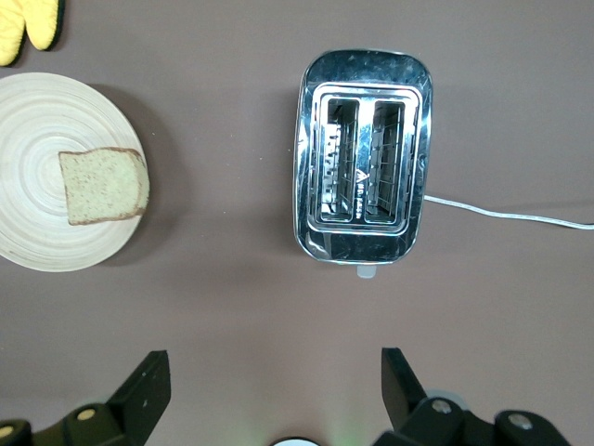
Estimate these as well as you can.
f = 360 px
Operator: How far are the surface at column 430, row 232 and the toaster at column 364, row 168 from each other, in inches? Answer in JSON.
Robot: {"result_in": 10.0}
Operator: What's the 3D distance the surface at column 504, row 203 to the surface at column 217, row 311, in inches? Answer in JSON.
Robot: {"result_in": 20.7}
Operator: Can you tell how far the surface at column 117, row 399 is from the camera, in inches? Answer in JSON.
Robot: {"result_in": 4.5}
